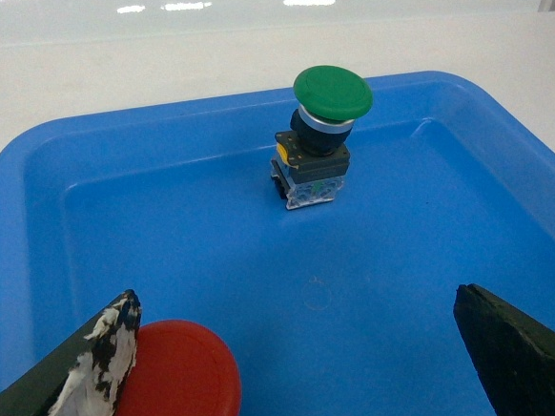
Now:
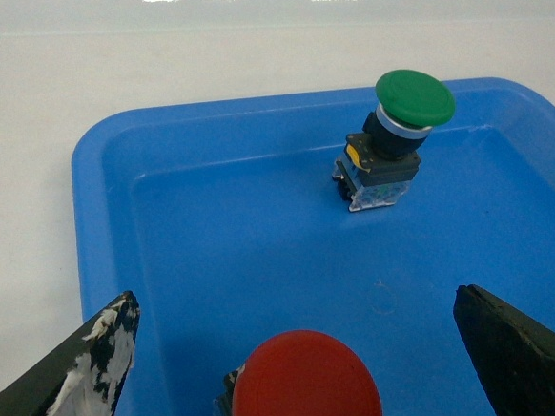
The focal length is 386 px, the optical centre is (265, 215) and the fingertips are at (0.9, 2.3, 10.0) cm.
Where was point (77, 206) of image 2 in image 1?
out of view
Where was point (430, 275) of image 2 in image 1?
[366, 269]
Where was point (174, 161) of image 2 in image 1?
[108, 169]
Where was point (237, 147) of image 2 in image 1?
[174, 151]
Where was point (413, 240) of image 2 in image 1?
[350, 235]
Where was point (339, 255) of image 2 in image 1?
[274, 253]
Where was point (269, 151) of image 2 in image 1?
[207, 153]
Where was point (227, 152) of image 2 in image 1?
[163, 156]
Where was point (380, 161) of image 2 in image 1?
[308, 158]
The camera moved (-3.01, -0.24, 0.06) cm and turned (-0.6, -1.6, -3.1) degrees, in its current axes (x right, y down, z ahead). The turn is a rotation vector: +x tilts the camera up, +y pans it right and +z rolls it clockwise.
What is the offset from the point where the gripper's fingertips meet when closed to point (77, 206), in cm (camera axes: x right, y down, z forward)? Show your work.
Match in image 1: out of view, so can't triangulate
Estimated depth ≈ 16.8 cm
Right of the camera = (x - centre x) * depth / focal length = (77 - 265) * 16.8 / 386 = -8.2 cm
Down from the camera = (y - centre y) * depth / focal length = (206 - 215) * 16.8 / 386 = -0.4 cm
Offset = (right, down, depth) - fingertips = (-8.2, -0.4, 16.8) - (0.9, 2.3, 10.0) = (-9.1, -2.7, 6.8) cm
Is that point where the fingertips would close? no
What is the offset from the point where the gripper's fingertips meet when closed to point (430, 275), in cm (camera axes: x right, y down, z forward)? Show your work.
Match in image 1: (366, 269)
Lens distortion: small
Corrected for the turn = (366, 269) rotated by (0.6, 1.6, 3.1) degrees = (374, 271)
Disparity in x = 374 - 430 = -56 px
Pixels from centre = 374 - 265 = 109 px
Depth = (focal length * move right - pixels from centre * move ahead) / disparity = (386 * (-3.01) - 109 * 0.06) / (-56) = (-1161.86 - 6.54) / (-56) = -1168.4 / (-56) = 20.9 cm
Right of the camera = (x - centre x) * depth / focal length = (430 - 265) * 20.9 / 386 = 8.9 cm
Down from the camera = (y - centre y) * depth / focal length = (275 - 215) * 20.9 / 386 = 3.2 cm
Offset = (right, down, depth) - fingertips = (8.9, 3.2, 20.9) - (0.9, 2.3, 10.0) = (8.0, 0.9, 10.9) cm
Is that point where the fingertips would close? no
